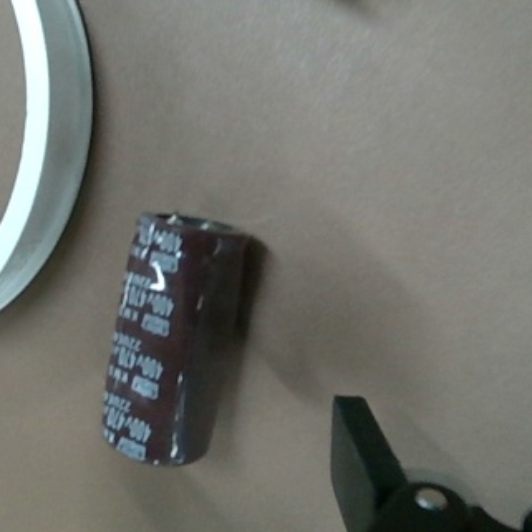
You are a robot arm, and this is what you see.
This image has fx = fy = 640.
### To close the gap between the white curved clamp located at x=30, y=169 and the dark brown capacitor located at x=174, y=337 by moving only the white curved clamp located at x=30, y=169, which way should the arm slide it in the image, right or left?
Right

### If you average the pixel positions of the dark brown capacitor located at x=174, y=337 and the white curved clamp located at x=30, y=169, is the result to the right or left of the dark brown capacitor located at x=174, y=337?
Left

